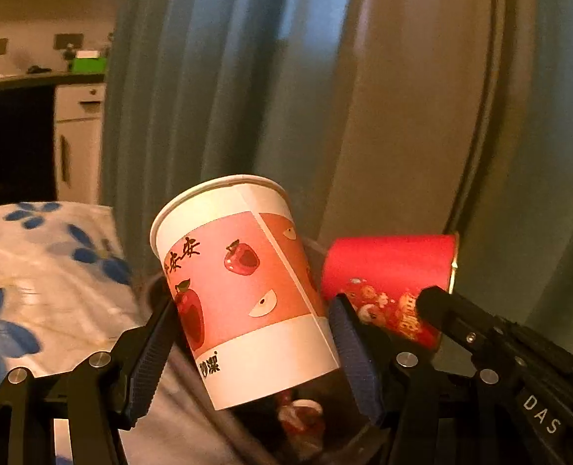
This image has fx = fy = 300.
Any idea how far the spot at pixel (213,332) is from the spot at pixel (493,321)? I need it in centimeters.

Approximately 14.7 centimeters.

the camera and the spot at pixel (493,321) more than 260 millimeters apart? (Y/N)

N.

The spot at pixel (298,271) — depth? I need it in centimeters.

Approximately 11.1 centimeters.

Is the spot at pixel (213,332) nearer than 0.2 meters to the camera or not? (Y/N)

Y.

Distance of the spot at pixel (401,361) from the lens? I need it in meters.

Approximately 0.074 meters.

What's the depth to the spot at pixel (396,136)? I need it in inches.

Approximately 14.3 inches.

